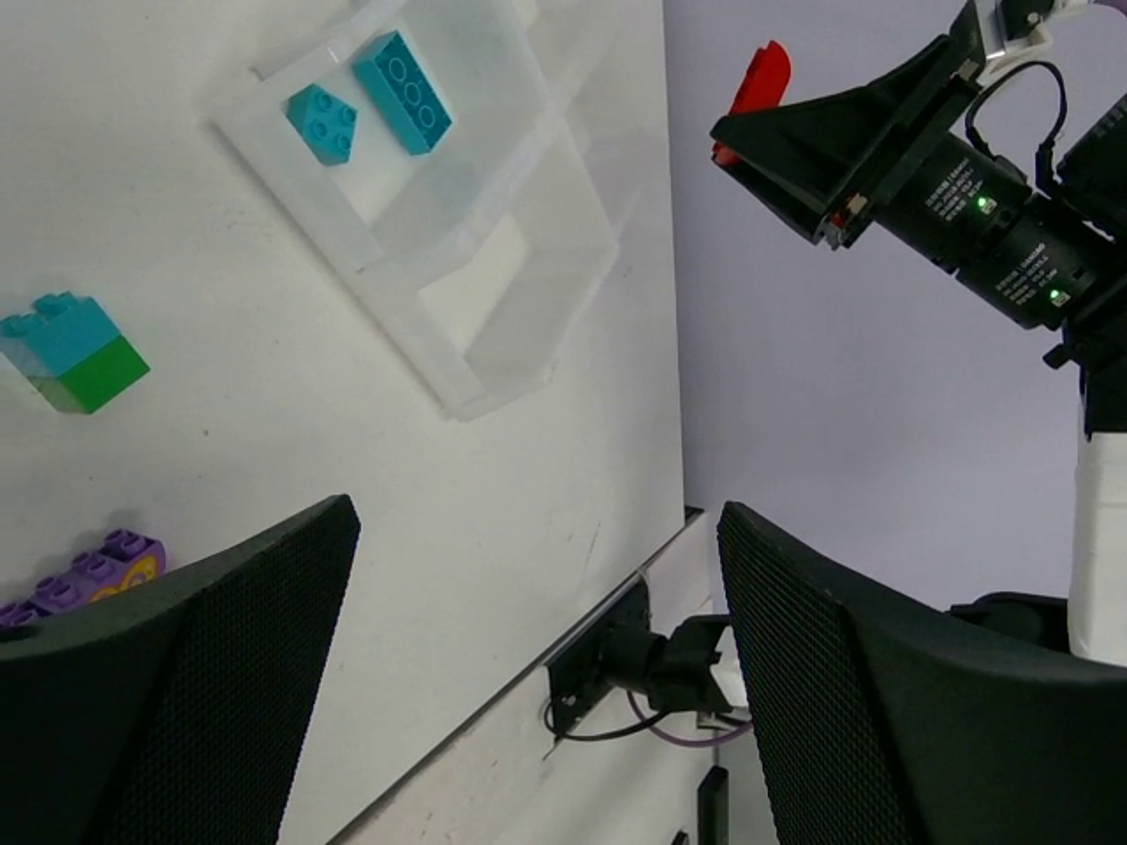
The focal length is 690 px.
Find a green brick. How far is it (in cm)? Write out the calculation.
Pixel: (88, 386)
Opposite edges: (49, 402), (140, 358)
Size in the image = √((140 - 49)² + (402 - 358)²) = 101 px
Physical size ≈ 4.1 cm
Depth = focal length · physical size / size in the image = 690 · 4.1 / 101 = 28.0 cm
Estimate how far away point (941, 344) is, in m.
0.73
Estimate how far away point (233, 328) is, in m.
0.36
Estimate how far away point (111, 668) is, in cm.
7.0
